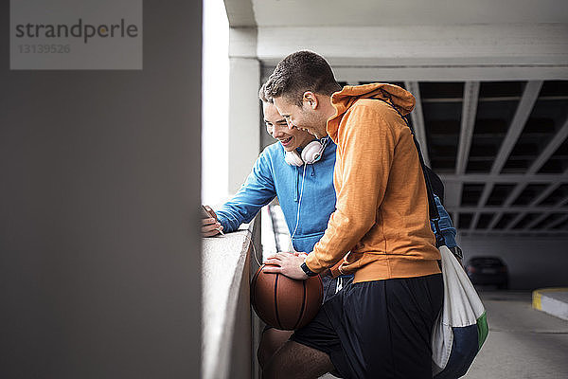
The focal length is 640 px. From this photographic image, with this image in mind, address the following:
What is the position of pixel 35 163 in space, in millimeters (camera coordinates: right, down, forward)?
(-457, -48, 1178)

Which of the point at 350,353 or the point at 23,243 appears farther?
the point at 350,353

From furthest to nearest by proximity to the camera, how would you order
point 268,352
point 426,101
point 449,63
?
point 426,101, point 449,63, point 268,352

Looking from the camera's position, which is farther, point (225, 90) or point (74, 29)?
point (225, 90)

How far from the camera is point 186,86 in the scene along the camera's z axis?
121 centimetres

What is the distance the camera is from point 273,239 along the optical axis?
530 centimetres

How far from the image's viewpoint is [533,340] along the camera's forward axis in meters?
6.67

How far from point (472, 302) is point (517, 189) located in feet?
48.4

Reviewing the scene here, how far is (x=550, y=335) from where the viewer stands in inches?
279

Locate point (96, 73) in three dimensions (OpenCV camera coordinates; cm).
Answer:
(-35, -22, 119)

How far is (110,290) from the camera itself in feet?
3.87

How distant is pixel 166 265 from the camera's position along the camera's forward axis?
1.18m

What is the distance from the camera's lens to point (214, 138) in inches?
264

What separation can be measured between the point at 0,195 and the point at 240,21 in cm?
583

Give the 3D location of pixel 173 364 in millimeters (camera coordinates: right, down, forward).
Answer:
(-198, 313, 1148)

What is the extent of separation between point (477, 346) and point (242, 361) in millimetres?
977

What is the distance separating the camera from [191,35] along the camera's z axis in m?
1.21

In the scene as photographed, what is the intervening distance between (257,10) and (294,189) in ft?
11.8

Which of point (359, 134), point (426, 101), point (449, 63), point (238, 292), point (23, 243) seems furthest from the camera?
point (426, 101)

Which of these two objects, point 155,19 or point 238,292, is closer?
point 155,19

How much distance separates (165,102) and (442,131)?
399 inches

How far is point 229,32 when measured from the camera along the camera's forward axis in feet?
22.7

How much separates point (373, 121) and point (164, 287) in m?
1.23
